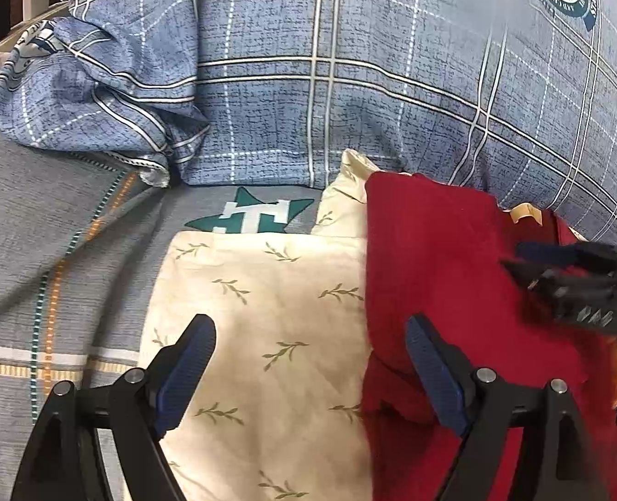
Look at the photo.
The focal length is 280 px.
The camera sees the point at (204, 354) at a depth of 0.097 m.
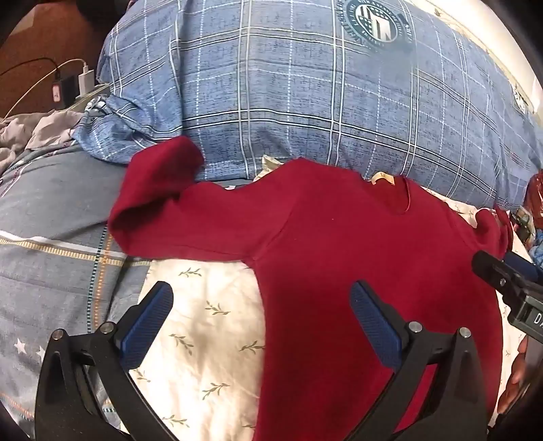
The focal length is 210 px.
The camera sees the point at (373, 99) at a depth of 0.263 m.
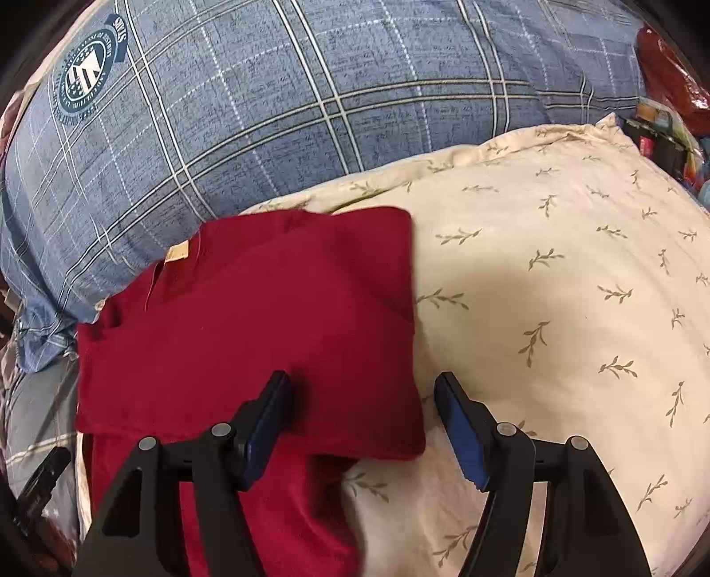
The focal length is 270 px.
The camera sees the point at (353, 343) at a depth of 0.121 m.
